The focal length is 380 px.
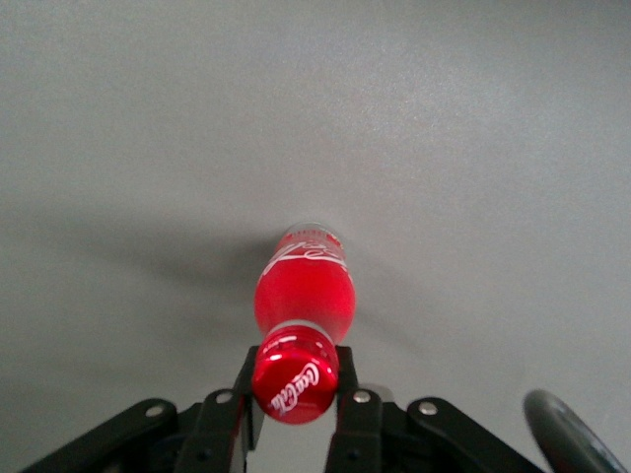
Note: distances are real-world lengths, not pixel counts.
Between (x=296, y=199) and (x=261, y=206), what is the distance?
0.085ft

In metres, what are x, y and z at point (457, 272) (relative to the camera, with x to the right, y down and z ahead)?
(0.108, 0.028, 0.296)

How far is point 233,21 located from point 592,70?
0.261 metres

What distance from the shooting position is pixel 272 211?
0.926 ft

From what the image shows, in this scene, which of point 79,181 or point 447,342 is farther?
point 447,342

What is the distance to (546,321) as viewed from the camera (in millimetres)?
306

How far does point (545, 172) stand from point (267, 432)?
0.300 m

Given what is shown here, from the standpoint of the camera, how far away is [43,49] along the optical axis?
0.257 m

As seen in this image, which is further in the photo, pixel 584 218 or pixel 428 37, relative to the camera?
pixel 584 218

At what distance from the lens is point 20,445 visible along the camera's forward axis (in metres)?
0.302

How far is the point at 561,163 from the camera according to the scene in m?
0.286

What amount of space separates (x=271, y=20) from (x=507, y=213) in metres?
0.223

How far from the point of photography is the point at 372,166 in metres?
0.281

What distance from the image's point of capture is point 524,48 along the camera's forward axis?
271 millimetres

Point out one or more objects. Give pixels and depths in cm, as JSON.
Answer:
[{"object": "bottle", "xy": [304, 297], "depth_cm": 15.6}]

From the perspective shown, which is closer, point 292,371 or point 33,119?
point 292,371

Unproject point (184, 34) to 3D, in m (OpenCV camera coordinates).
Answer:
(-0.093, -0.140, 0.260)

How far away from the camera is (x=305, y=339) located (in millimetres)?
117
